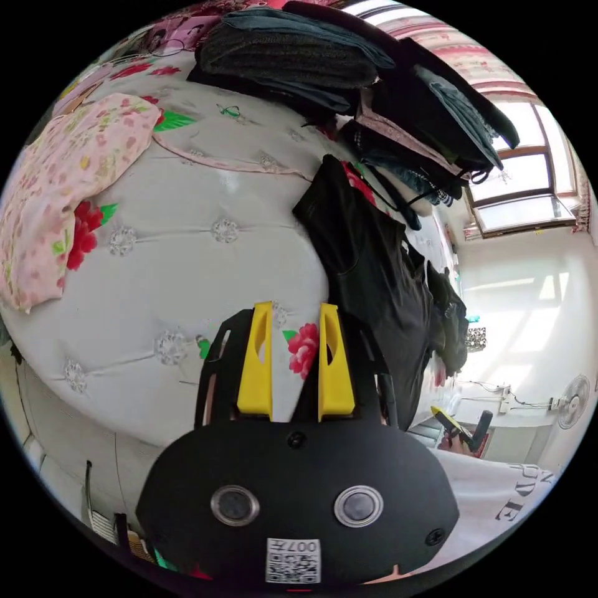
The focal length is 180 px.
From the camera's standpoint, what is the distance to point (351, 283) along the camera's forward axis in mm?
321

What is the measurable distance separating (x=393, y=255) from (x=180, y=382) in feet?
1.78

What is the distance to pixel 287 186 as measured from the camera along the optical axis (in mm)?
275

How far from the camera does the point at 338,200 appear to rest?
0.31m

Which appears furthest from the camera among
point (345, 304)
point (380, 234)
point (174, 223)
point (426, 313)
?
point (426, 313)

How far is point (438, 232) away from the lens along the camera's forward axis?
1.26 metres

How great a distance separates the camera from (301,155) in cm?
30.6

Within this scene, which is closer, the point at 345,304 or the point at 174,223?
the point at 174,223

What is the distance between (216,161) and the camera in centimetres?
20.0

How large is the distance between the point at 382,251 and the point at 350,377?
16.20 inches

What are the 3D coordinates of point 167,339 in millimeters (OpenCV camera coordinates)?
(-145, 39, 157)

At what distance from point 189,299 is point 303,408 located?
8.86 inches

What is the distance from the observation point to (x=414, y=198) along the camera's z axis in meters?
0.50

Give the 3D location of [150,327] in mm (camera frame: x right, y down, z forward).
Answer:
(-162, 26, 147)

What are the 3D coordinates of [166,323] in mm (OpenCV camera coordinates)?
(-148, 22, 159)

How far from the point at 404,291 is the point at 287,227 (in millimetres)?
418

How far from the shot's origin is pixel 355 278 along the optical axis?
328 mm

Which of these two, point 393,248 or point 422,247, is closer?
point 393,248

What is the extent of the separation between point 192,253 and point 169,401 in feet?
0.58

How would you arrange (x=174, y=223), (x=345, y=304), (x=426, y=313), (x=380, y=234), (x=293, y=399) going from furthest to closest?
(x=426, y=313) → (x=380, y=234) → (x=345, y=304) → (x=293, y=399) → (x=174, y=223)

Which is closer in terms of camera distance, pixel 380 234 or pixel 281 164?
pixel 281 164

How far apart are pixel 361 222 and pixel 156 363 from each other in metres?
0.45

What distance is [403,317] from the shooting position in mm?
463
